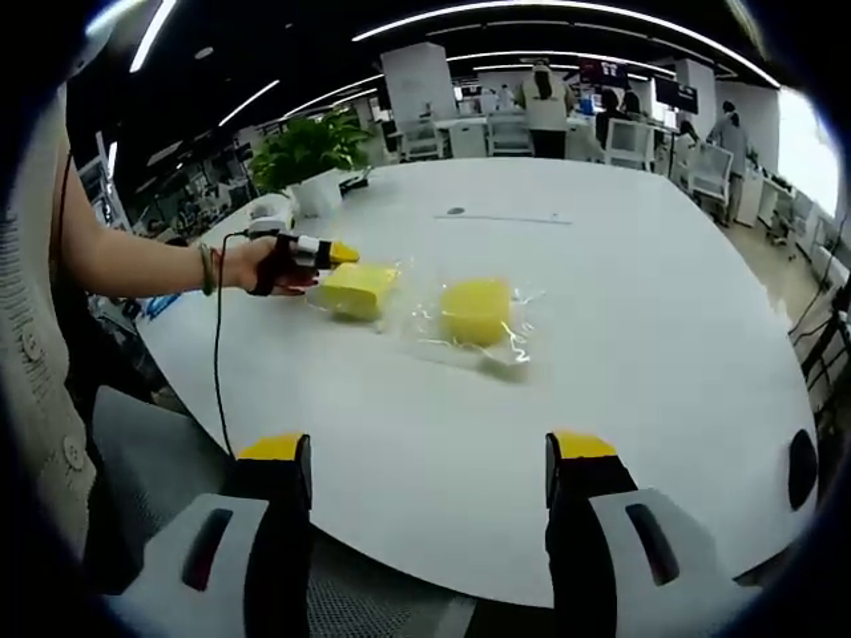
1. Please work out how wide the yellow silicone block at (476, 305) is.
7.4 cm
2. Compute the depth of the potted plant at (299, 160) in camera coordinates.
61.3 cm
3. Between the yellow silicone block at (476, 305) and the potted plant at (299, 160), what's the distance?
64.5 cm
